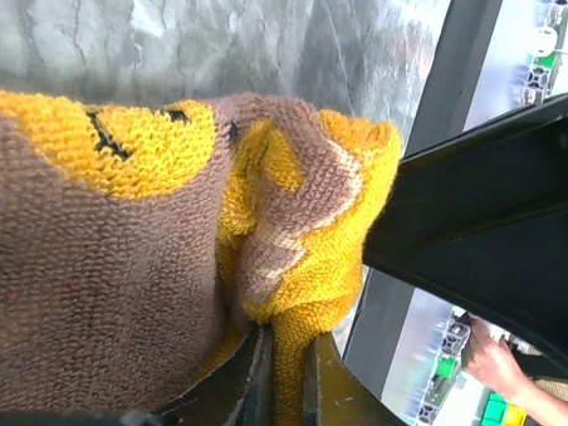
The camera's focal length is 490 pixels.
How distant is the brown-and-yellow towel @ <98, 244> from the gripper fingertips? 3.0 in
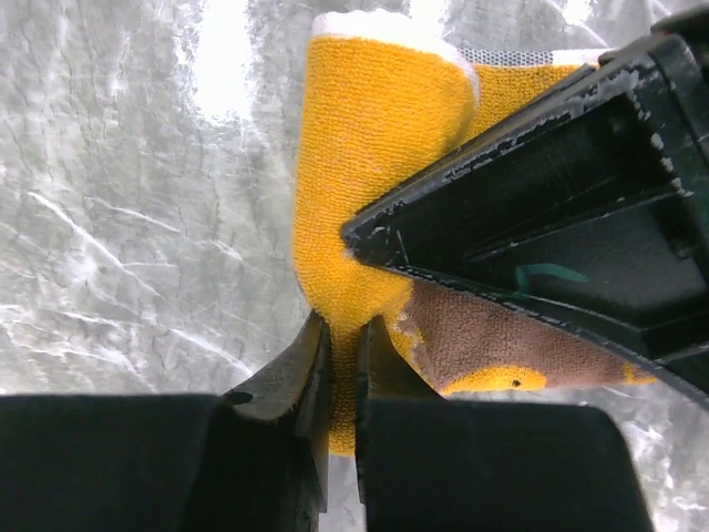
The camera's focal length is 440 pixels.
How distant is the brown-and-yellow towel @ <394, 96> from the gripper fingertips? 2.9 in
